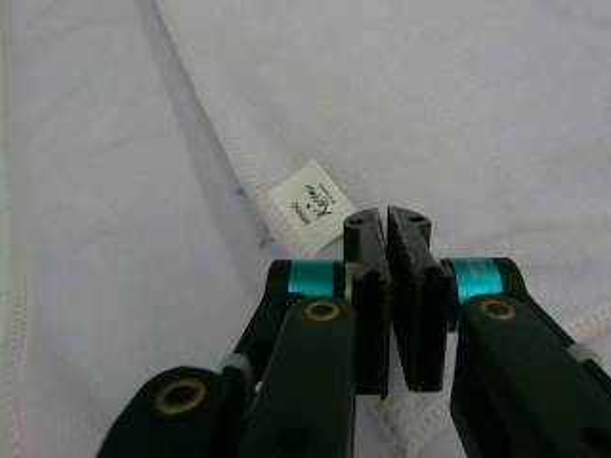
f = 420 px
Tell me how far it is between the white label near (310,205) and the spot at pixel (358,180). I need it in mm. ~21 mm
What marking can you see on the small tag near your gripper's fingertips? The tag has dark lettering printed on it.
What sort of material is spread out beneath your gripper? Pale whitish-lavender fabric
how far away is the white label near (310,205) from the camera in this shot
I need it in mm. ~155 mm
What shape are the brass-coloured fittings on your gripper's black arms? They are round rings with a dark centre.
